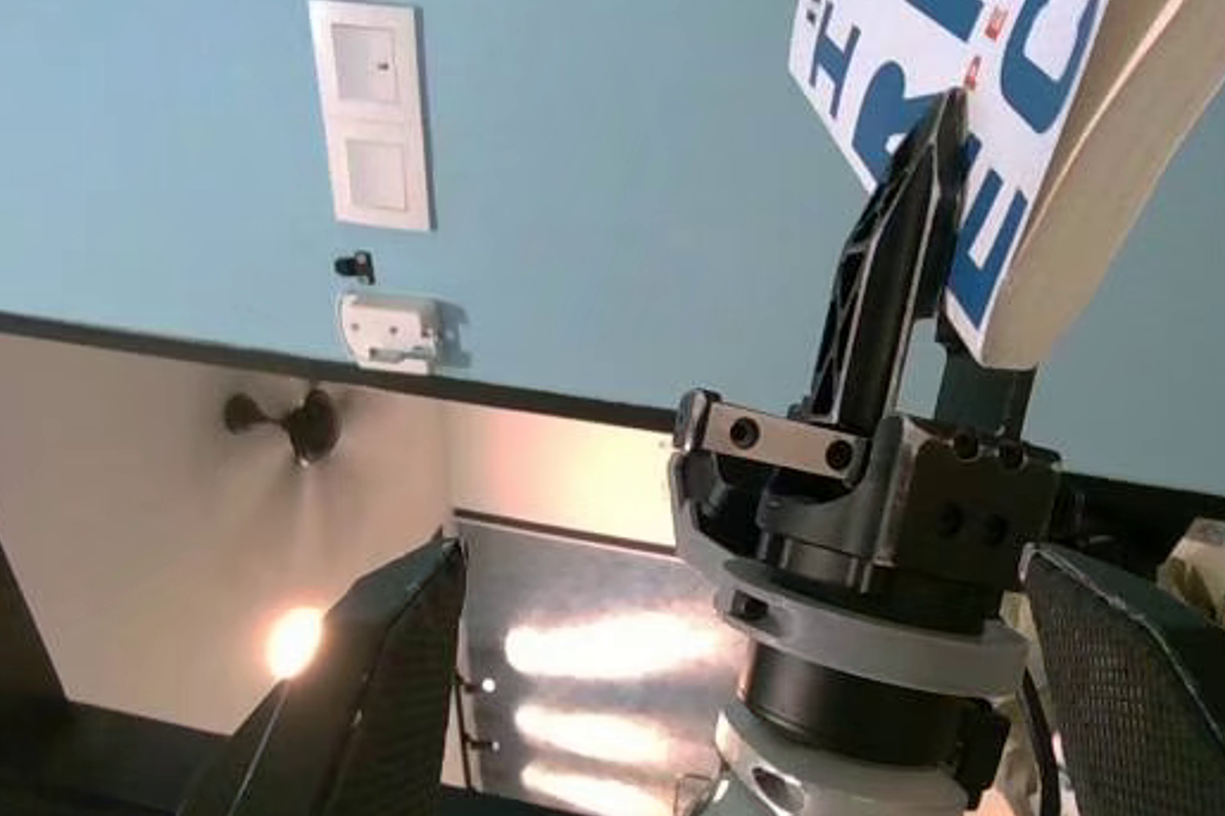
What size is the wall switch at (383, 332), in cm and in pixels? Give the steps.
Actual size: about 8.7 cm
Endpoints: (341, 329), (440, 337)
Size in the image = sqrt((440 - 341)^2 + (337 - 329)^2) = 99 px
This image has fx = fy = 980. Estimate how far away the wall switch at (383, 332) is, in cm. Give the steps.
Distance = focal length * actual size / size in the image = 980 * 8.7 / 99 = 86.1 cm
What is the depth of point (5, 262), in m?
0.87
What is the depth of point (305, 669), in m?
0.08
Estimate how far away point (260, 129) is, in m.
0.76
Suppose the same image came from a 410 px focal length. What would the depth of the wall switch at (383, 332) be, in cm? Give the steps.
Distance = focal length * actual size / size in the image = 410 * 8.7 / 99 = 36.0 cm
